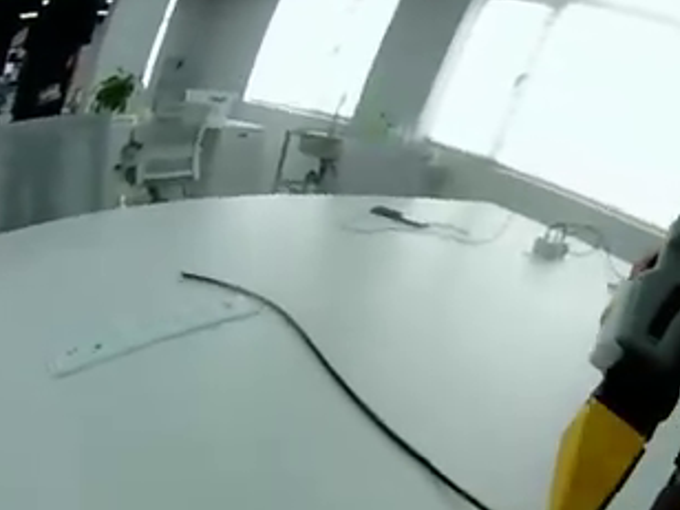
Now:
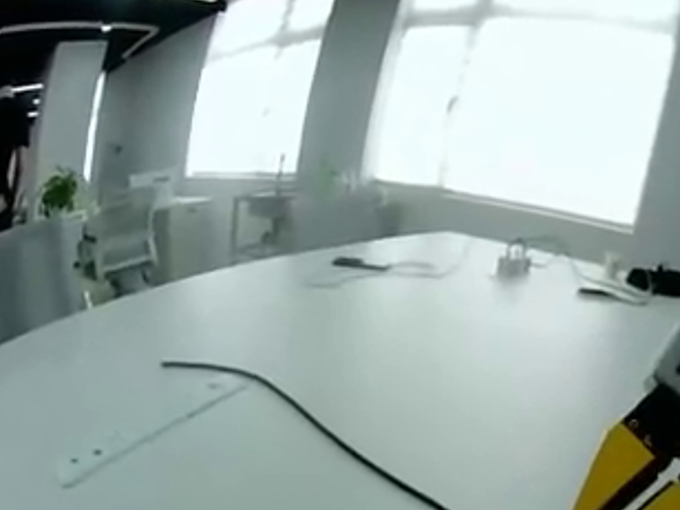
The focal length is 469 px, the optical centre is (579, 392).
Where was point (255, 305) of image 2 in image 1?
[286, 236]
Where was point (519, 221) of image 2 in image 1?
[565, 208]
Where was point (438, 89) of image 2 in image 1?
[508, 63]
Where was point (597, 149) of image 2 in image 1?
[654, 151]
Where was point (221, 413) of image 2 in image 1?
[231, 333]
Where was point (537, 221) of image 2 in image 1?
[582, 211]
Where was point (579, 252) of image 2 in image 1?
[617, 249]
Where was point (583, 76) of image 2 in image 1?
[654, 77]
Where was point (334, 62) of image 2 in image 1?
[411, 17]
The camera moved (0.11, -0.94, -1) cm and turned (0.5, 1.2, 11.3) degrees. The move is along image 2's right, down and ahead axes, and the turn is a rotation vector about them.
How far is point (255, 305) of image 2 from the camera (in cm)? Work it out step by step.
Match in image 1: (286, 236)
Lens distortion: too large to triangulate
Depth by eye ~ 76.8 cm
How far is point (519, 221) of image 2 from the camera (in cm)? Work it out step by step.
Match in image 1: (565, 208)
Lens distortion: too large to triangulate
Depth by eye ~ 257.4 cm
